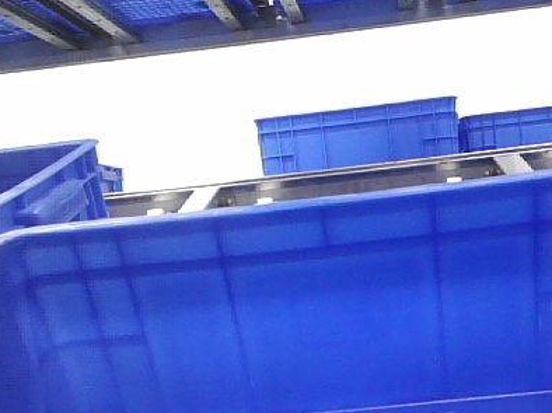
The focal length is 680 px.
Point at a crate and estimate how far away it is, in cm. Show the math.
Pixel: (411, 129)
Edges: (261, 147), (457, 124)
Apparent size = sqrt((457 - 261)**2 + (147 - 124)**2) = 197 px
True size ~ 37.7 cm
Depth = focal length * true size / apparent size = 680 * 37.7 / 197 = 130.1 cm
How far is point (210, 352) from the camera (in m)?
0.461
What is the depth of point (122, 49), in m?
1.758
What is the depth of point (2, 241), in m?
0.425
